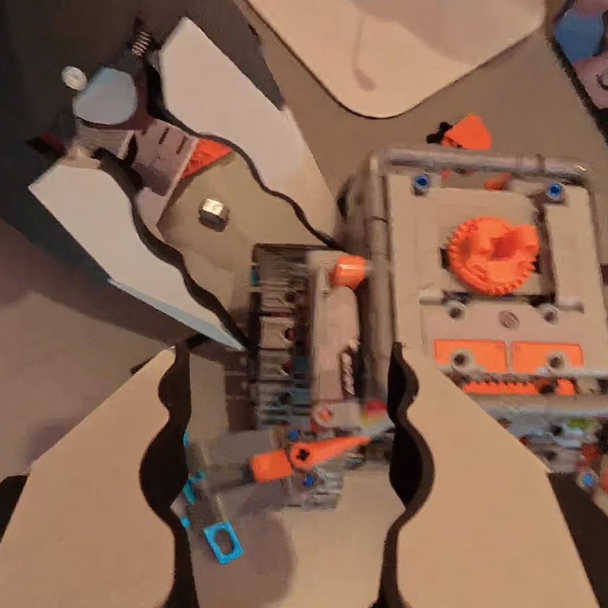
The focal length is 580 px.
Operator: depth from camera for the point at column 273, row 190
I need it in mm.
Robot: 222
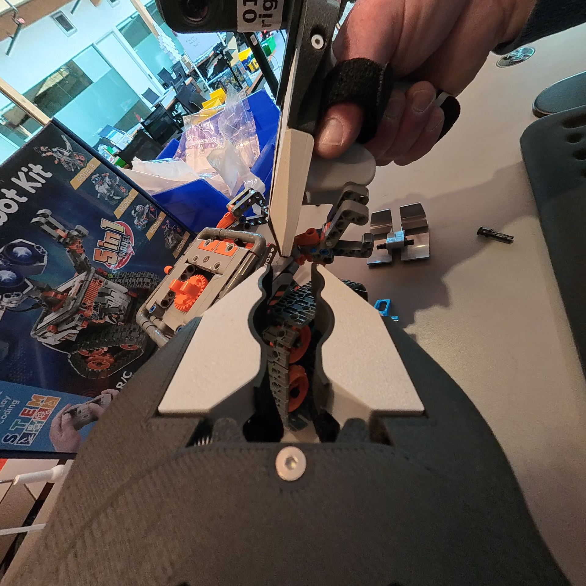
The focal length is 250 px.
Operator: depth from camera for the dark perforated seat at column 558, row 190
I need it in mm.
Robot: 182
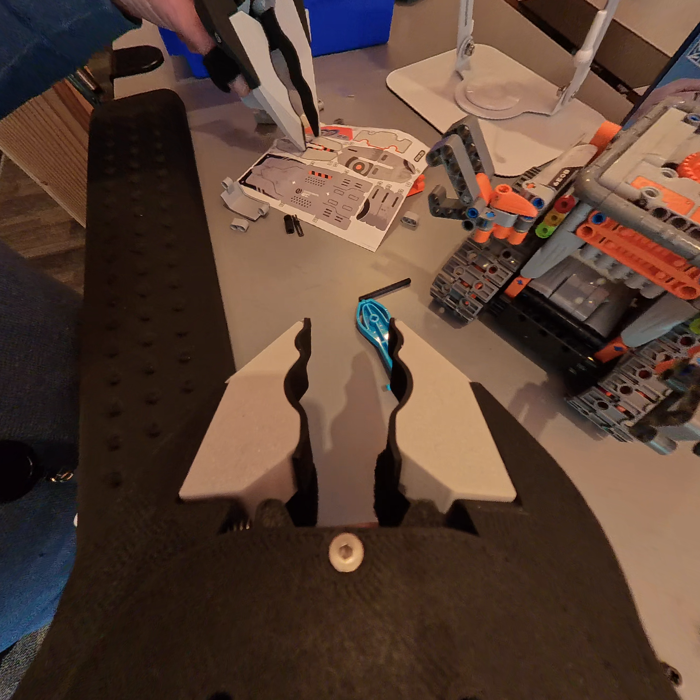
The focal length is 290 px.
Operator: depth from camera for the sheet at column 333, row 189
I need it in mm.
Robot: 294
